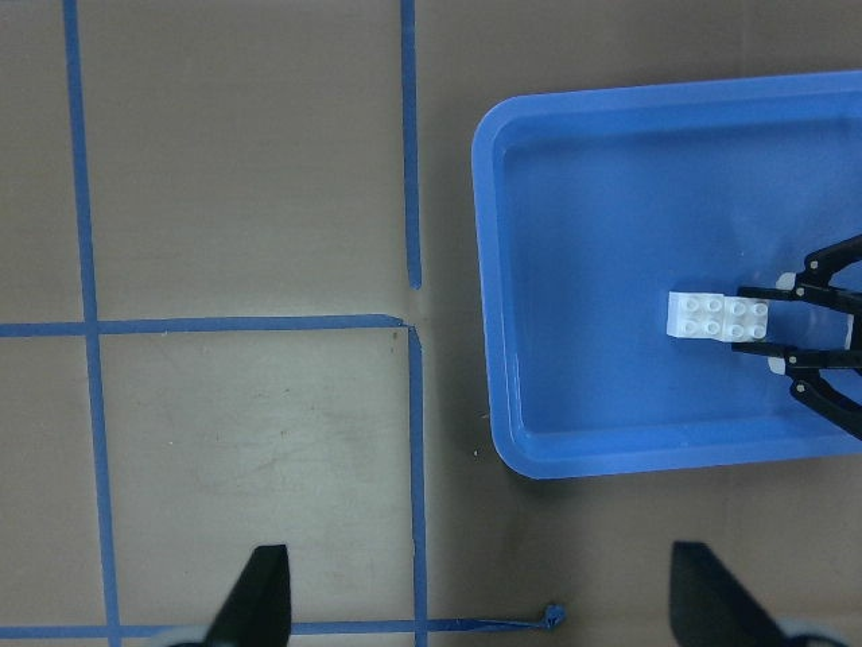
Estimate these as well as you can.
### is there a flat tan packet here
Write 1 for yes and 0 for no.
0

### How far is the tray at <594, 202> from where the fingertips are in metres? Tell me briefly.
The gap between the jaw tips and the tray at <594, 202> is about 0.345 meters.

